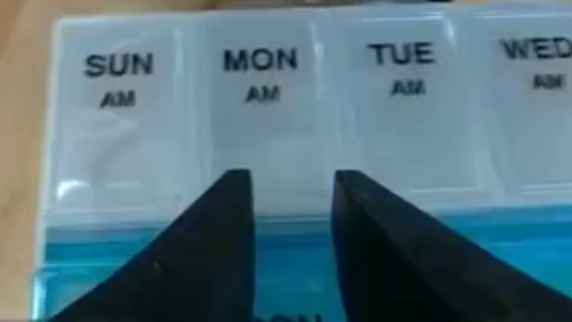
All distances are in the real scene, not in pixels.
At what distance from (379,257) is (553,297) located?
0.021 m

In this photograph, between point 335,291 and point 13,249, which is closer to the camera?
point 335,291

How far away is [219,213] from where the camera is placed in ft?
0.287

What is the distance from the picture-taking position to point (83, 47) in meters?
0.123

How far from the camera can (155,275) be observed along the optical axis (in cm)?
7.0

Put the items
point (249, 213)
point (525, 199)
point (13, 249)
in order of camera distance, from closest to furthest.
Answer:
point (249, 213) → point (525, 199) → point (13, 249)

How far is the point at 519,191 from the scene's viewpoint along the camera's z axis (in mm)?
115

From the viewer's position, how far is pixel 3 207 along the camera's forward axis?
14.3 centimetres

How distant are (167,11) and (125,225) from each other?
0.238ft

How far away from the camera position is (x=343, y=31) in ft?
0.408

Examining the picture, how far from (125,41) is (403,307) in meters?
0.076

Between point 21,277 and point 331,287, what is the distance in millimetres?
71

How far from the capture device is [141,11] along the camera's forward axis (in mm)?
162

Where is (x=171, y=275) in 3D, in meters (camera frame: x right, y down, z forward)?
(-0.012, 0.012, 0.070)

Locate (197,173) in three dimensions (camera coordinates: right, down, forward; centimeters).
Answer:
(-1.6, 0.2, 11.3)

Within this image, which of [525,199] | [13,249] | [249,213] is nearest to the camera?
[249,213]

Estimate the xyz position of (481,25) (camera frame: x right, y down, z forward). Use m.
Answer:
(0.038, -0.026, 0.126)

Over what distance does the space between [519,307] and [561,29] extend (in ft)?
0.256

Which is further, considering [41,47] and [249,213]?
[41,47]

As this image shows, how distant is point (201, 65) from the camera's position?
0.121m

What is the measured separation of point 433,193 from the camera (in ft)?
0.376

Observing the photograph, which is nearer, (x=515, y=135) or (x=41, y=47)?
(x=515, y=135)

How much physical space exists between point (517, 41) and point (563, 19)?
1.1cm
